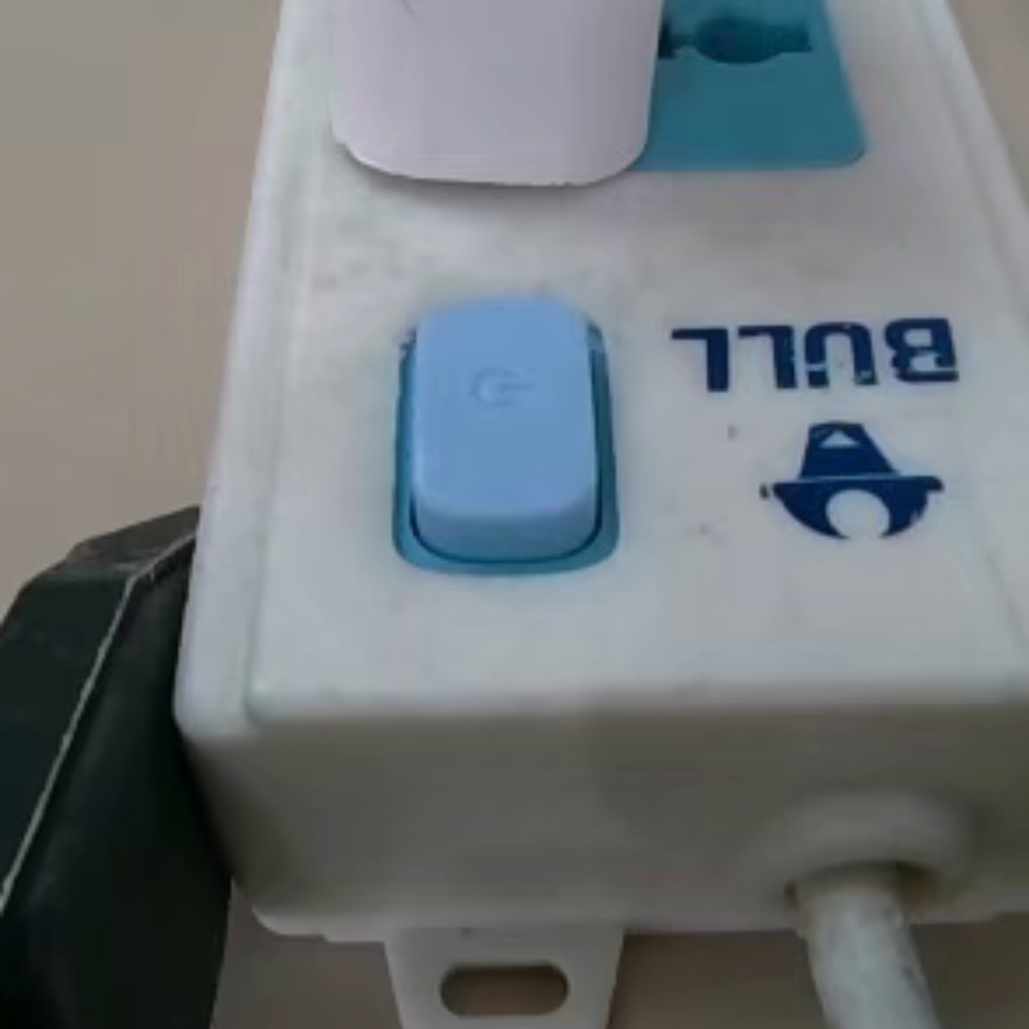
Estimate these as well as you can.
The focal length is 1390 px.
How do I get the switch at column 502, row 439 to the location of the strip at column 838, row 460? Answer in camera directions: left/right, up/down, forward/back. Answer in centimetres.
2.0 cm to the right, 0.1 cm down, 0.3 cm forward.
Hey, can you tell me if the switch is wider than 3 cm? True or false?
False.
